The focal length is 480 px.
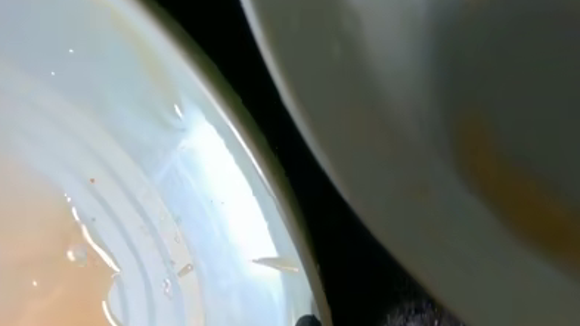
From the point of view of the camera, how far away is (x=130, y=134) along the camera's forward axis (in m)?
0.090

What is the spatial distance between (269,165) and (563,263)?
0.057 metres

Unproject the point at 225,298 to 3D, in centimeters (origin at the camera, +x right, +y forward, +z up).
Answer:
(-1.3, 9.9, -2.8)

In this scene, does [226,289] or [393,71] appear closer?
[393,71]

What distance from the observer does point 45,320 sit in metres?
0.116

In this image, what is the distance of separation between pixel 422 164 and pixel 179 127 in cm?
4.3

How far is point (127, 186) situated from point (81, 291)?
3.3cm

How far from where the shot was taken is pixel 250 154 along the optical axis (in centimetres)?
8.6

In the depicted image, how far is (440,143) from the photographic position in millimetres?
79

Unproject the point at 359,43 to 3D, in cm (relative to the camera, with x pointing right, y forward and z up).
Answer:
(1.1, 7.4, 1.9)

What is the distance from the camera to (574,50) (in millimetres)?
71

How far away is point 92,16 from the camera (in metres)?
0.084

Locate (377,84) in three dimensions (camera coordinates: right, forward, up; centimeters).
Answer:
(1.4, 7.6, 1.2)

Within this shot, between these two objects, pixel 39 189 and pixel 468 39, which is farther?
pixel 39 189

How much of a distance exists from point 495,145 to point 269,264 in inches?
1.83

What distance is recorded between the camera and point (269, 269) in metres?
0.092

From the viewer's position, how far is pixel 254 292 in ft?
0.313

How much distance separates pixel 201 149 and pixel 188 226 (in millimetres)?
17

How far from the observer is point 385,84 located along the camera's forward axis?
0.248 feet

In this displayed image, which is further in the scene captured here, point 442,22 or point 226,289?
point 226,289

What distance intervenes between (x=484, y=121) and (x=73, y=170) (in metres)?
0.078
